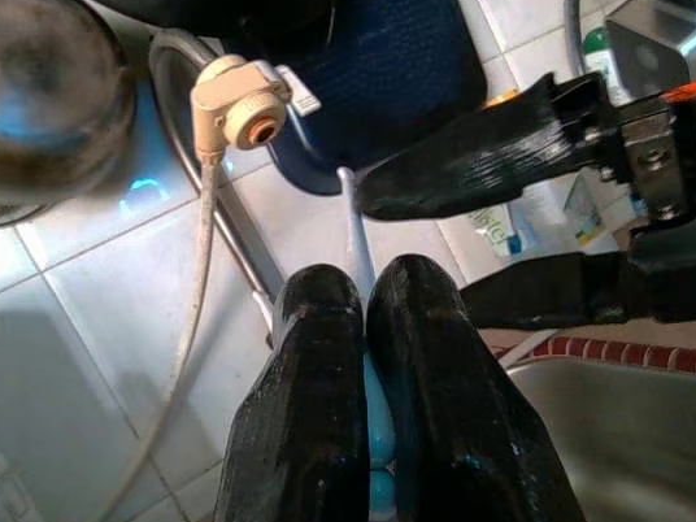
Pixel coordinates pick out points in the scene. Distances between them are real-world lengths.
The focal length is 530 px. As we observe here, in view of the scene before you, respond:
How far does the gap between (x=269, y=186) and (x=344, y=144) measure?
0.288 feet

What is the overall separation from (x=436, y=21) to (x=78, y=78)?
37.8cm

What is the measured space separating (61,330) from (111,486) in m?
0.146

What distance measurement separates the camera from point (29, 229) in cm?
45.0

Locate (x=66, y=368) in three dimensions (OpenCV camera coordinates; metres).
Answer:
(-0.250, 0.095, 0.451)

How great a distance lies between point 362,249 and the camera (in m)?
0.133

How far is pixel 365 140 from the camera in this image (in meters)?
0.534

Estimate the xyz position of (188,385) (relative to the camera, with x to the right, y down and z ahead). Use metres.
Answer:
(-0.151, 0.117, 0.485)

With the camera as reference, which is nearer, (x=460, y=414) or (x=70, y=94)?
(x=460, y=414)

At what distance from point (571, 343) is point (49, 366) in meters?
0.465

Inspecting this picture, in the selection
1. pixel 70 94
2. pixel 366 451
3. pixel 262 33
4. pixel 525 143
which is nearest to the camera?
pixel 366 451

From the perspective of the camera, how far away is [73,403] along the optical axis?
0.450 m

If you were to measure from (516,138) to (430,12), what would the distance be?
498 millimetres

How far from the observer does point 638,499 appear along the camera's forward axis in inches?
17.57

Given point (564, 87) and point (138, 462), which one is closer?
point (564, 87)

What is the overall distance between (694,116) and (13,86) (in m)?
0.384

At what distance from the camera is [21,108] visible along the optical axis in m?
0.342

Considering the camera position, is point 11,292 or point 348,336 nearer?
point 348,336

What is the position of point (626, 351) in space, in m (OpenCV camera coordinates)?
(0.222, 0.072, 0.420)

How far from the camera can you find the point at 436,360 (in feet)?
0.223

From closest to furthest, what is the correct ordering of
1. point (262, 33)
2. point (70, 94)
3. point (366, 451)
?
point (366, 451) → point (70, 94) → point (262, 33)

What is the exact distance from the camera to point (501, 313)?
18.0 cm

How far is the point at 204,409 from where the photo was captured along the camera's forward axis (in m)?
0.489
